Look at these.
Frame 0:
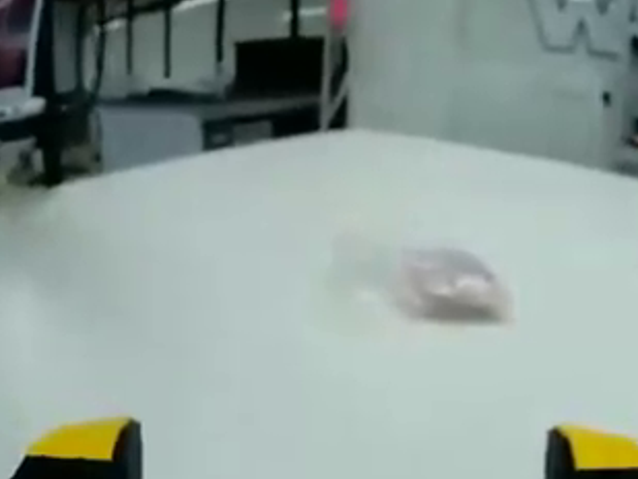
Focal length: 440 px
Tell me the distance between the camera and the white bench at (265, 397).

Looks like 17.8 cm.

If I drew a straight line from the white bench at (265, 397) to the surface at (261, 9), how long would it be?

I get 319.2 cm.

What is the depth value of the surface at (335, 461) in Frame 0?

About 14.5 cm from the camera.

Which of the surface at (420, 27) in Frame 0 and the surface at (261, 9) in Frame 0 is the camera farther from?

The farther one is the surface at (261, 9) in Frame 0.

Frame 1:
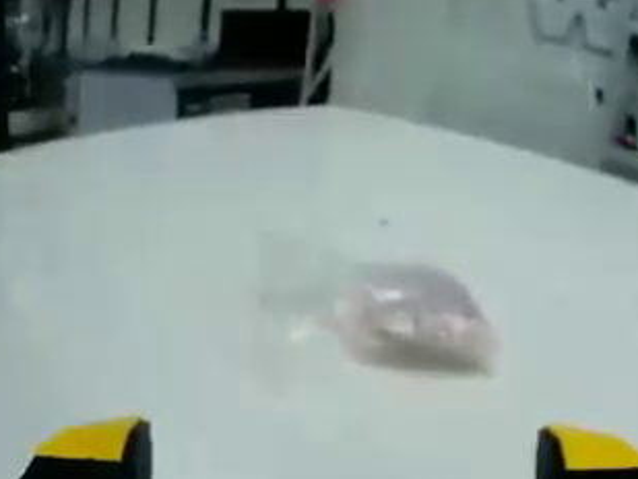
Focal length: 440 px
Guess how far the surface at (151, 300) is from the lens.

About 20.5 cm.

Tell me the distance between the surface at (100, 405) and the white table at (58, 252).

About 13.4 cm, straight-line.

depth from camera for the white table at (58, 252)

About 23.3 cm from the camera.

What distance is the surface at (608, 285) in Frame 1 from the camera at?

Its depth is about 26.1 cm.

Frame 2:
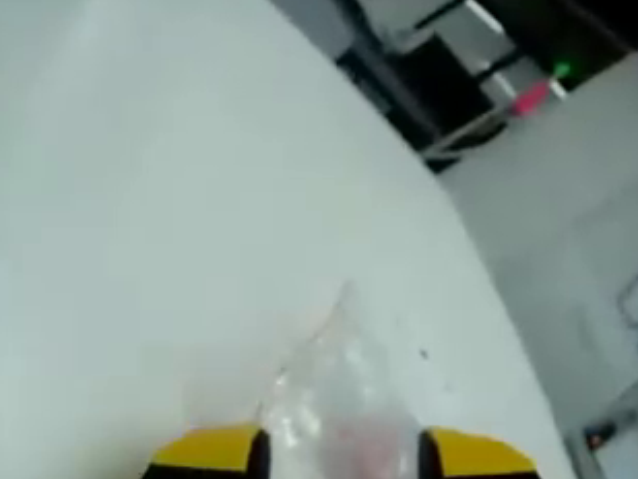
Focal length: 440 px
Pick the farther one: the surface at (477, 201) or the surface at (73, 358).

Farther: the surface at (477, 201)

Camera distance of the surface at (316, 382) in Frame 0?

The depth is 18.8 cm.

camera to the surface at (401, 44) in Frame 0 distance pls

203.2 cm or so.

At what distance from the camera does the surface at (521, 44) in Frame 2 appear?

Approximately 245.8 cm.

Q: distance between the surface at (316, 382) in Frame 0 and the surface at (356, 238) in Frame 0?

About 17.8 cm.

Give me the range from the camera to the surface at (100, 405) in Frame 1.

The depth is 13.8 cm.

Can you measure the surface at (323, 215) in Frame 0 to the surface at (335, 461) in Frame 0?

Roughly 27.6 cm in a straight line.

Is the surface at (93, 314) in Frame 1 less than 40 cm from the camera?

Yes

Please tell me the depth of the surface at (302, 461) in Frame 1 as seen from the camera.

Somewhere near 13.1 cm.

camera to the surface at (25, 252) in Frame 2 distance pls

Somewhere near 9.7 cm.

